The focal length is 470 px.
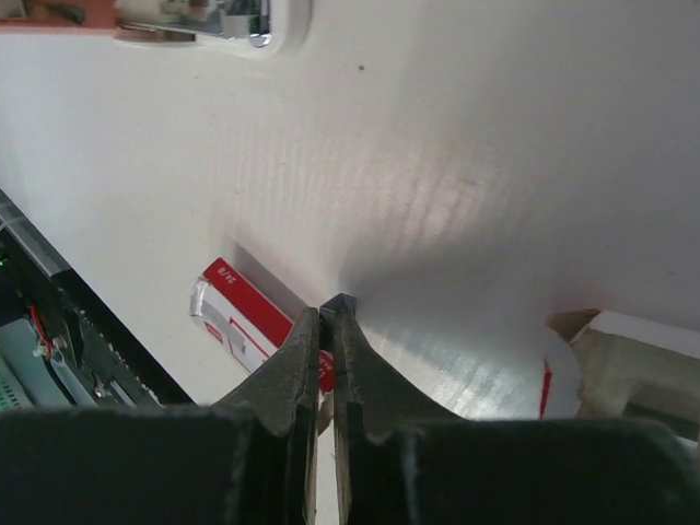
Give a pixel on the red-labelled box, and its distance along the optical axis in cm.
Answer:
(243,312), 16.8 cm

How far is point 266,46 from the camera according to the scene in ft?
0.401

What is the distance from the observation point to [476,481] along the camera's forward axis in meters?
0.031

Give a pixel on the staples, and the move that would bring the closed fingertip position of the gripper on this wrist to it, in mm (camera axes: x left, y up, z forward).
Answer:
(338,300), offset (-3, 5, 2)

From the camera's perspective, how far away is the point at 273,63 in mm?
134

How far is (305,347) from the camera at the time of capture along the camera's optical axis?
0.351ft

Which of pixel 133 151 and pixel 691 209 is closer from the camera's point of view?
pixel 691 209

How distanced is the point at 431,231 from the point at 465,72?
0.039m

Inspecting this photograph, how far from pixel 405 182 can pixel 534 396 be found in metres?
0.063

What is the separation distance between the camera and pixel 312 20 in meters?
0.120

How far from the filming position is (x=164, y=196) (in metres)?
0.205

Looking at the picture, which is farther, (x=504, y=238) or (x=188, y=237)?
(x=188, y=237)

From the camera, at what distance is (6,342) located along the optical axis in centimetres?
69.2

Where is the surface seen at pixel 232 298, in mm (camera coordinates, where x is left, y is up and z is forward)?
(43, -13, 171)

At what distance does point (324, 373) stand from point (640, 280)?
0.065 m

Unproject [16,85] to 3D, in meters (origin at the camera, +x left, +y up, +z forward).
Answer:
(0.200, 0.106, 0.272)

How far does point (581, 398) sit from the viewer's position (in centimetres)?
10.6

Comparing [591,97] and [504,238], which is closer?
[591,97]

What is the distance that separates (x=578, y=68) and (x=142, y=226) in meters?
0.207
